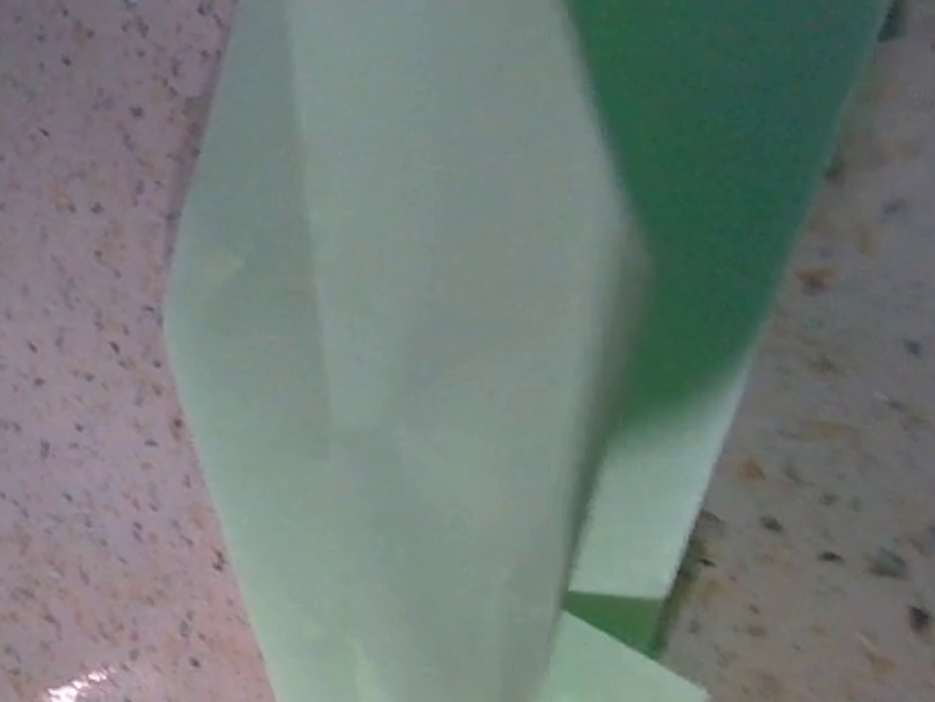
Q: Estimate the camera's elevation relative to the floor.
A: The camera is at 10 centimetres.
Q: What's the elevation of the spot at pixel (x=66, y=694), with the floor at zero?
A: It's 0 centimetres up.
